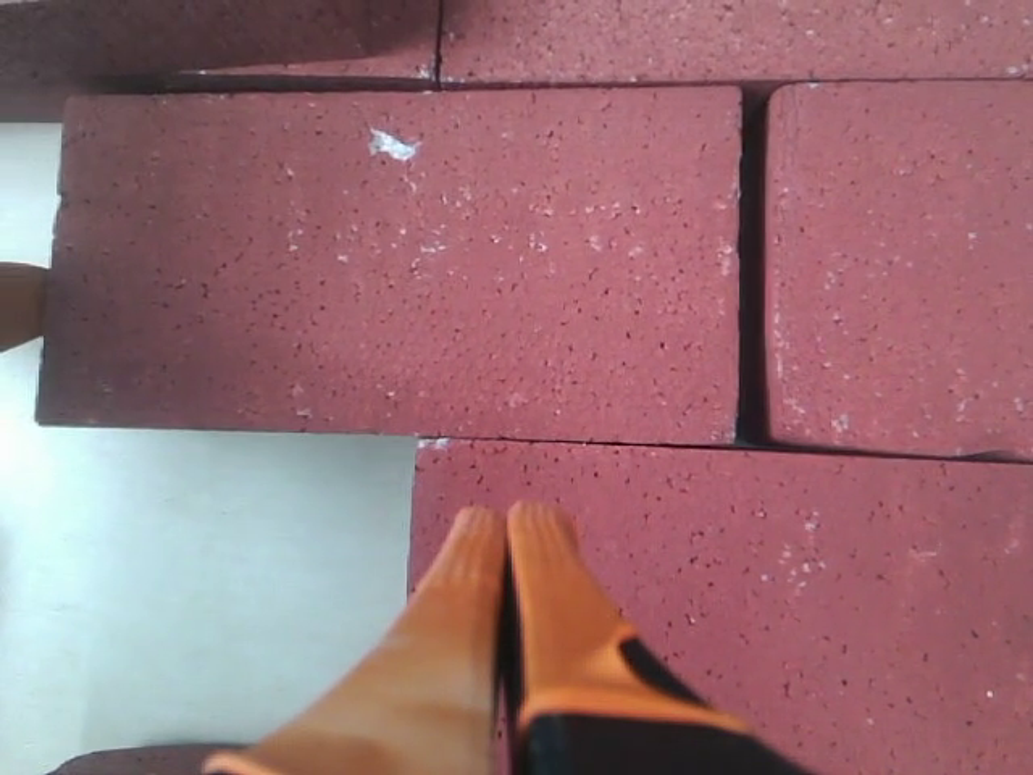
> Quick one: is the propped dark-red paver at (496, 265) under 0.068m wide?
No.
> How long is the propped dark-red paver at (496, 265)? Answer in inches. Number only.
9.3
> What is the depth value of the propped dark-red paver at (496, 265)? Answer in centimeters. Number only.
26.5
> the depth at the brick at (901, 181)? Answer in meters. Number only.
0.251
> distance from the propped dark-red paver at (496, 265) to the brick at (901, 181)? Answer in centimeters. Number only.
13.0
